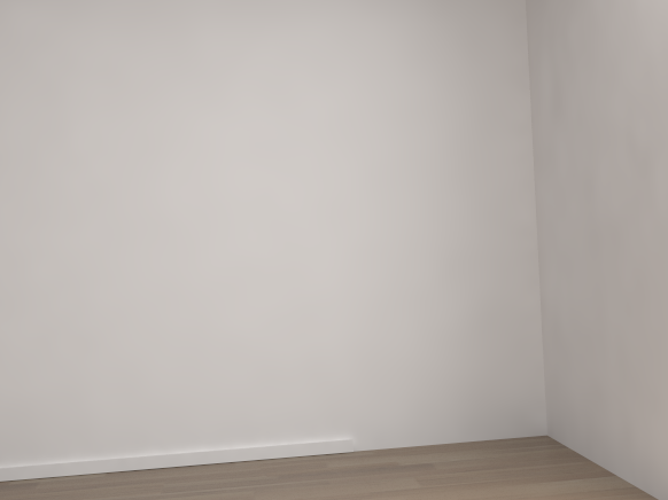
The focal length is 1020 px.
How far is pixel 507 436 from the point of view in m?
5.11

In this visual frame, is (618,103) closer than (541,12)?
Yes

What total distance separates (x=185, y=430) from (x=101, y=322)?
2.16 feet

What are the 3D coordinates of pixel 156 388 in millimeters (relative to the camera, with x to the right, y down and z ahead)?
(-854, 669, 4953)

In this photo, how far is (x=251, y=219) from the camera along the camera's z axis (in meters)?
5.00

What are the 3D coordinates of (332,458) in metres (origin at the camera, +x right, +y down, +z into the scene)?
(-0.01, 1.01, 4.91)

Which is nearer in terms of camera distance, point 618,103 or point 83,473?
point 618,103

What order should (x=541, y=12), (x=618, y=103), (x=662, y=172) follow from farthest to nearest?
1. (x=541, y=12)
2. (x=618, y=103)
3. (x=662, y=172)

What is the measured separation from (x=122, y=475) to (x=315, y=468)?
3.01 ft

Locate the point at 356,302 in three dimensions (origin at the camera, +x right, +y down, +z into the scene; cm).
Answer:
(11, 26, 505)

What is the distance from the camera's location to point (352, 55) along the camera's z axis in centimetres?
505

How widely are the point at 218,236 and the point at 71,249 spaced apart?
27.2 inches

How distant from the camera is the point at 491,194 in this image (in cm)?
511

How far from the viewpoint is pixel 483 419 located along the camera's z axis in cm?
510

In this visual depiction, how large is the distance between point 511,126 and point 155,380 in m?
2.16

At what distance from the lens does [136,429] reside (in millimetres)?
4940

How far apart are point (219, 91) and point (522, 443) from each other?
7.47ft

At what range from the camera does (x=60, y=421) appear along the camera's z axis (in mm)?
4910

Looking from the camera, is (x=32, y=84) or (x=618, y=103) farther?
(x=32, y=84)

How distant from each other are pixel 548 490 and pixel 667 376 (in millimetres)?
725

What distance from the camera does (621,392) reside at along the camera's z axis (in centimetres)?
407

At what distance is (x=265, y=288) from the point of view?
197 inches

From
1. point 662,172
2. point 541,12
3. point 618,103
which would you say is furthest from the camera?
point 541,12
